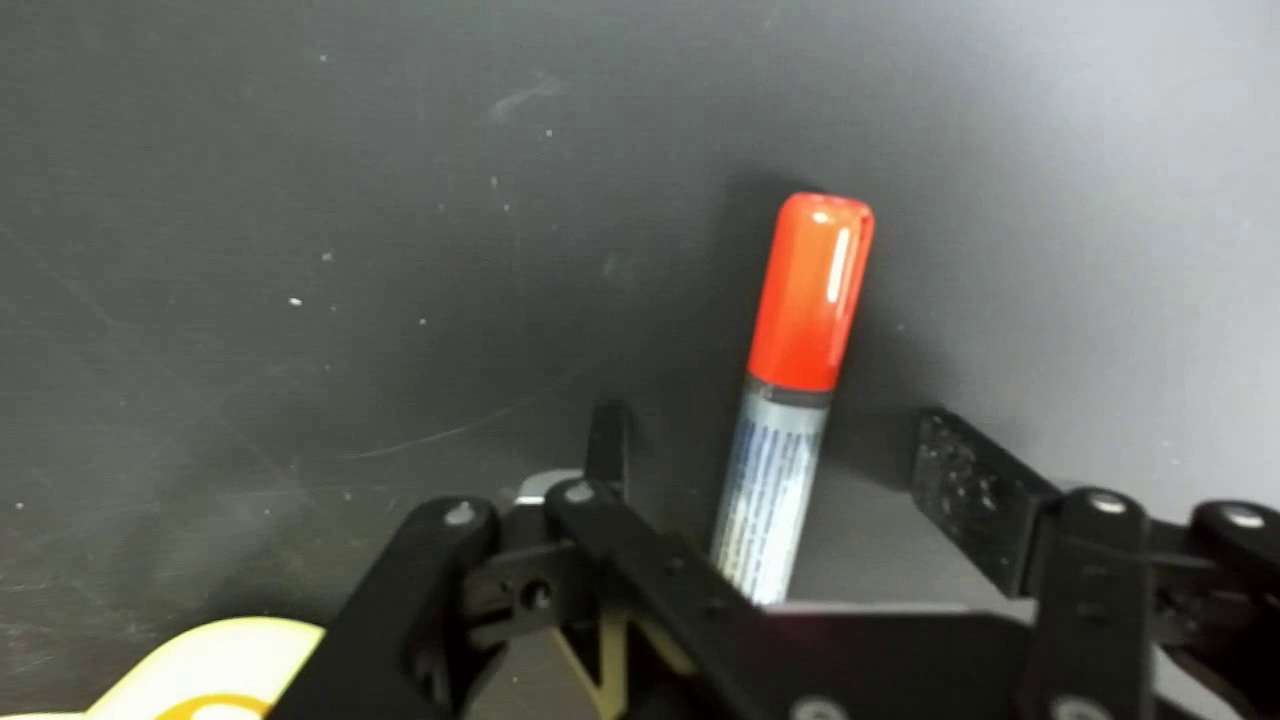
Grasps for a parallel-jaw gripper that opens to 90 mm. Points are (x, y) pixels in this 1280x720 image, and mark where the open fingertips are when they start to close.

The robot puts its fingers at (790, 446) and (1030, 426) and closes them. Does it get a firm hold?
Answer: No

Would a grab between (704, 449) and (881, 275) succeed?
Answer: No

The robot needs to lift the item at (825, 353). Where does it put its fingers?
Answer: [[669, 332], [906, 400]]

